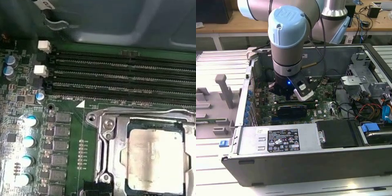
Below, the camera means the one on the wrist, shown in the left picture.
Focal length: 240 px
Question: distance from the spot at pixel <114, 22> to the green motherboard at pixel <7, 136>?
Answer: 118 millimeters.

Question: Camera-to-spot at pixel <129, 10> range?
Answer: 165 millimeters.

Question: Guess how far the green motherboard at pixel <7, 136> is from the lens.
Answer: 175 millimeters.

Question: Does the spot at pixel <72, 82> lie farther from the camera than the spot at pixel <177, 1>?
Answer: Yes.

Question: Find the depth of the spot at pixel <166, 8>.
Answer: 157 millimeters.

